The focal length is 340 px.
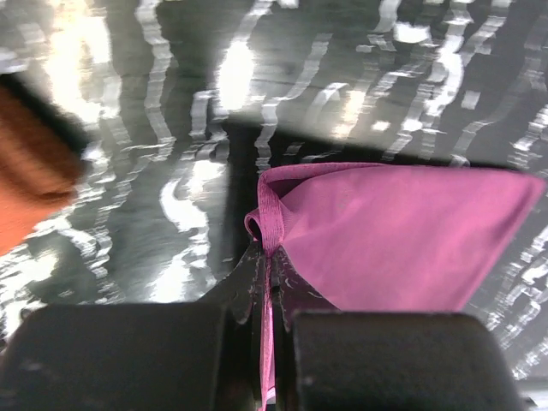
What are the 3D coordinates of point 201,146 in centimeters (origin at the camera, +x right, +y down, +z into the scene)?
(-3.7, -3.1, 17.0)

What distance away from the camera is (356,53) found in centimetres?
16.5

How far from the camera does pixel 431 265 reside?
0.24m

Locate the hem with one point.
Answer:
(267,221)

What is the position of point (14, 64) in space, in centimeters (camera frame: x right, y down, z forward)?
(-10.3, -5.7, 13.1)

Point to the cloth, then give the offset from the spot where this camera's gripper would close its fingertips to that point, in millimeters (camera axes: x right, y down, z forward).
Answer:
(402, 235), offset (85, -2, 68)

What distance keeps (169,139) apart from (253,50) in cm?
5.8

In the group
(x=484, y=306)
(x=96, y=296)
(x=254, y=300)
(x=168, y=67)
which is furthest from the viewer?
(x=484, y=306)

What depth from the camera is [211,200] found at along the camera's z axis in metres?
0.19

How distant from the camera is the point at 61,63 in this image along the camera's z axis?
135mm

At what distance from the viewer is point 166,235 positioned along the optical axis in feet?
0.63

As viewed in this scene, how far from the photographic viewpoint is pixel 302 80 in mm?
165

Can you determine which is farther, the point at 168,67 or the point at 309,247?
the point at 309,247

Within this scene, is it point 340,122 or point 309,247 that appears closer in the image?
point 340,122

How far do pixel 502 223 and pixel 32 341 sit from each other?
0.986 ft

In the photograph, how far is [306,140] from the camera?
0.602 ft

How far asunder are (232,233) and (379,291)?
116 mm

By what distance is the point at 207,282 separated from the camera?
0.722 ft

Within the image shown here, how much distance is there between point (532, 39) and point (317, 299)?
207 mm
